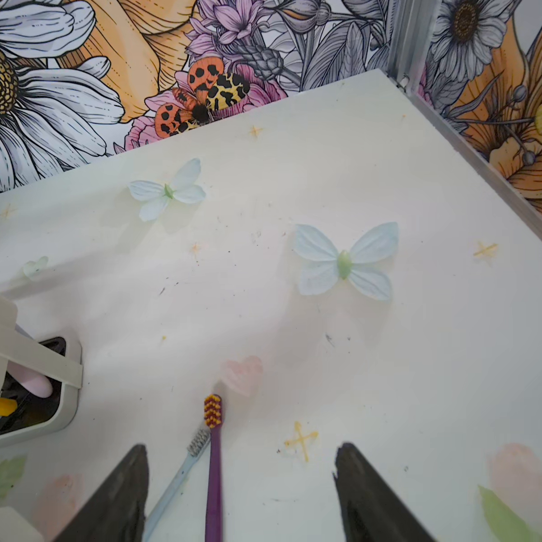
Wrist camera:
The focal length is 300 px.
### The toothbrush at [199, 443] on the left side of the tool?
yes

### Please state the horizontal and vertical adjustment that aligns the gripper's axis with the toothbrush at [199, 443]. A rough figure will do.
left 0.04 m, then down 0.13 m

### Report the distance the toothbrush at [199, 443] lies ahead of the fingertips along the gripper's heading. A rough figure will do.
around 0.10 m

